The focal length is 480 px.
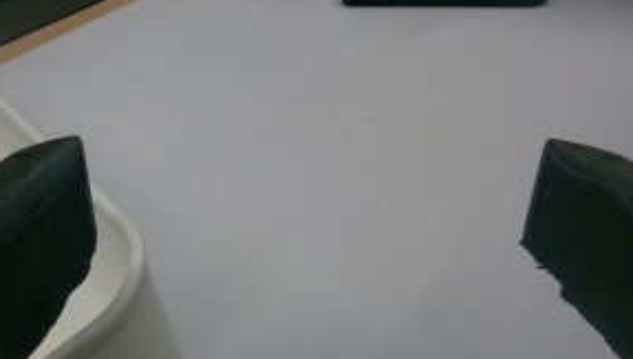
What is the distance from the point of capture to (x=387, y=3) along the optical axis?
1.363 feet

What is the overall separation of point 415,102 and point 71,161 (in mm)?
251

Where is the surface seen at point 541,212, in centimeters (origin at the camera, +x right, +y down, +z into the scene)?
(4.0, 0.6, 8.9)

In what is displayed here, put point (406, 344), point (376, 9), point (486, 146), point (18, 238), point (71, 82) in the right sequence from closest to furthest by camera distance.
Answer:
point (18, 238) → point (406, 344) → point (486, 146) → point (71, 82) → point (376, 9)

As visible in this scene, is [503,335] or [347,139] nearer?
[503,335]

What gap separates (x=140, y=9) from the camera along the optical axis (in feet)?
1.548

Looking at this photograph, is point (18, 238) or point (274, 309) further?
point (274, 309)

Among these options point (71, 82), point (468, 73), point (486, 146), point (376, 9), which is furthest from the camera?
point (376, 9)

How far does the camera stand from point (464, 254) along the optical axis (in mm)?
215

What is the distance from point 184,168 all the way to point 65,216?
199 mm

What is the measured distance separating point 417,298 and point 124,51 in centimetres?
33.1

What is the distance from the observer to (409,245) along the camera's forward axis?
22.1cm

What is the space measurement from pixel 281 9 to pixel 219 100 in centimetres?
14.9

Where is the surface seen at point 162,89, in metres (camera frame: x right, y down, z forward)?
(-0.114, -0.067, 0.346)

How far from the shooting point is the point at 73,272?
8.2cm

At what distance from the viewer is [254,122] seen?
0.304 meters

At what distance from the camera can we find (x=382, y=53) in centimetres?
35.6

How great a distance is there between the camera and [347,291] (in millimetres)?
205

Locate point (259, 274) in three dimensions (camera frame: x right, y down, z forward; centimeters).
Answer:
(-2.6, 4.3, 21.5)

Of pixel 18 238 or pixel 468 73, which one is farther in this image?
pixel 468 73

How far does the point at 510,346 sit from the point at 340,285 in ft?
0.223

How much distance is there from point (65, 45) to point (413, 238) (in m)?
0.375

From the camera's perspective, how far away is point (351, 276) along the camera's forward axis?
21.0 cm
